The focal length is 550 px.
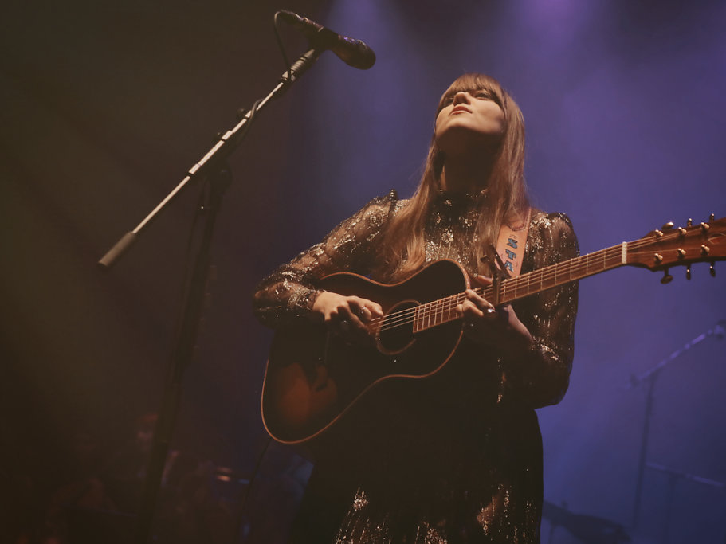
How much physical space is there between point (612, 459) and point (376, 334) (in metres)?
8.60

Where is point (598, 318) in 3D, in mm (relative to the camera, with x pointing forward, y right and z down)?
(8642, 3706, 738)

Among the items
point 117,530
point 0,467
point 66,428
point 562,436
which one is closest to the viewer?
point 117,530

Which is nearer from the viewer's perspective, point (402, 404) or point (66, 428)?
point (402, 404)

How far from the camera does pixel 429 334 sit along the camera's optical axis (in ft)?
6.40

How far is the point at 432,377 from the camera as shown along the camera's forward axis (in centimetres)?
181

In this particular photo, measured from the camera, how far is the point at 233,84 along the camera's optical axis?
6.27 meters

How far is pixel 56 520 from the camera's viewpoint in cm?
494

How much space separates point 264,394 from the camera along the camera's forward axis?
2394mm

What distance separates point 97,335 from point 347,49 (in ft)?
18.1

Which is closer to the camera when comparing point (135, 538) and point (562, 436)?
point (135, 538)

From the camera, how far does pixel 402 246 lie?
2455 millimetres

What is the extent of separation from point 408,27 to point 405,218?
525cm

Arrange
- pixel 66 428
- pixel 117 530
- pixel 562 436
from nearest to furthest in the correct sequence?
1. pixel 117 530
2. pixel 66 428
3. pixel 562 436

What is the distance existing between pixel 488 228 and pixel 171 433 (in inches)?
56.5

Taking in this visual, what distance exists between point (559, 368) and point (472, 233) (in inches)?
28.3

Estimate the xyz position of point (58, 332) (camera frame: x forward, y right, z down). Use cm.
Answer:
(645, -352, 70)

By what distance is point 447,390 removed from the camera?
186 centimetres

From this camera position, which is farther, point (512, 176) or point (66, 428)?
point (66, 428)

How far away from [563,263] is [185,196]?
19.8 feet

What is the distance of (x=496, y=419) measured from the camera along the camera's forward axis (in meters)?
1.85

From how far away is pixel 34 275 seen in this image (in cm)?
610

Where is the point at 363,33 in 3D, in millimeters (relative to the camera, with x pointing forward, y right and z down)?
(6918, 11, -2980)
